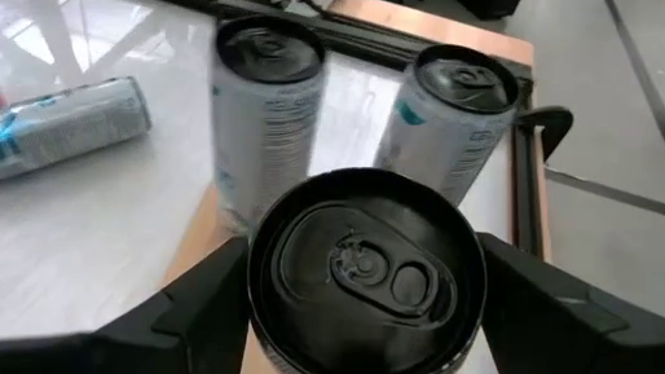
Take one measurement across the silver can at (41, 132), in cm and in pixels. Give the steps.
True span ~ 5.4 cm
Edges: (33, 99), (49, 163)
Span in pixels = sqrt((49 - 33)**2 + (163 - 99)**2) = 66 px
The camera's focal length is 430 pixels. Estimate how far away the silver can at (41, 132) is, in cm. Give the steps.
Distance = focal length * true span / span in pixels = 430 * 5.4 / 66 = 35.2 cm
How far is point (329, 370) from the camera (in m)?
0.09
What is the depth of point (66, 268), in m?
0.33
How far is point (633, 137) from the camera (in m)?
1.93
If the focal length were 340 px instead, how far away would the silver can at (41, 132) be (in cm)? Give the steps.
Distance = focal length * true span / span in pixels = 340 * 5.4 / 66 = 27.8 cm
